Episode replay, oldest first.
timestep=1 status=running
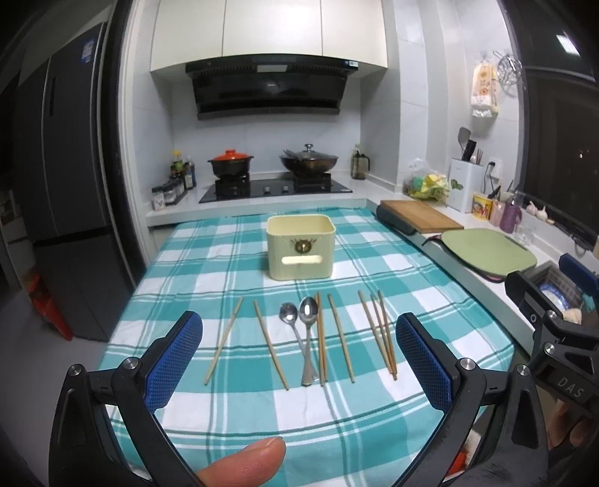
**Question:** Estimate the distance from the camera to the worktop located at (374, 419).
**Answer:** 24.5 cm.

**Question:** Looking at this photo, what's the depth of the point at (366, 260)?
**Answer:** 63.7 cm.

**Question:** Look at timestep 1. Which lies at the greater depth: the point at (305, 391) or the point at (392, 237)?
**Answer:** The point at (392, 237).

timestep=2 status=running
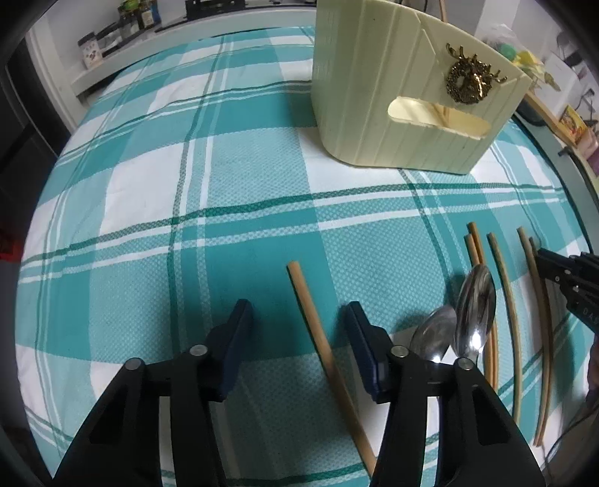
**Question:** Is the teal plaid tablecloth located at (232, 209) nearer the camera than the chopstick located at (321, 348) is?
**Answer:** No.

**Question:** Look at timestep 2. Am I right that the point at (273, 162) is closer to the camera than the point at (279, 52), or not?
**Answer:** Yes.

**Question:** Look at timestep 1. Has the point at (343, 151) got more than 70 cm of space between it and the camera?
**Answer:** Yes.

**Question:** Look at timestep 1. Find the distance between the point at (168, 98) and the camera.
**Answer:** 102.0 cm.

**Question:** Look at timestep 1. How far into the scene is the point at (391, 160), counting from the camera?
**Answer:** 112.1 cm.

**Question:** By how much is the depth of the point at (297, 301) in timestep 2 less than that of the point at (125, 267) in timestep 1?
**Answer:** 75.0 cm.

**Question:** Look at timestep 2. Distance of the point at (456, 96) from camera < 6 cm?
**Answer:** No.

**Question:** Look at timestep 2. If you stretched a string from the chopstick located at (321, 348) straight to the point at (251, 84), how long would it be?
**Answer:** 27.0 cm.

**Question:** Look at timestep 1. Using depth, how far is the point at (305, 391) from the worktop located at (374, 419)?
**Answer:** 11.4 cm.

